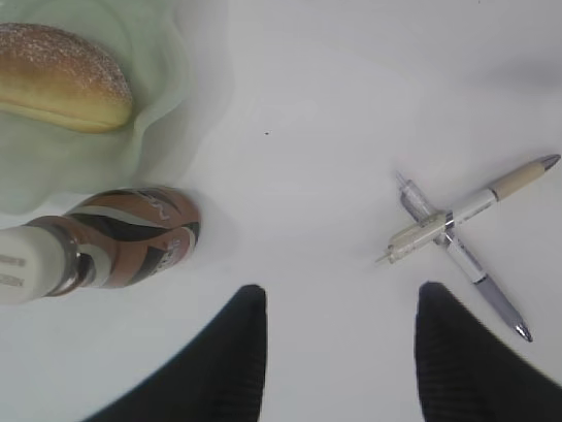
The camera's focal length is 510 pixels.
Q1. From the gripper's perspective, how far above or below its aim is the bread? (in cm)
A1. up by 2.1 centimetres

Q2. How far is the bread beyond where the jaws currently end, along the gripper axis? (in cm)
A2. 21.4 centimetres

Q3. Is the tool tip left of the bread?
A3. nope

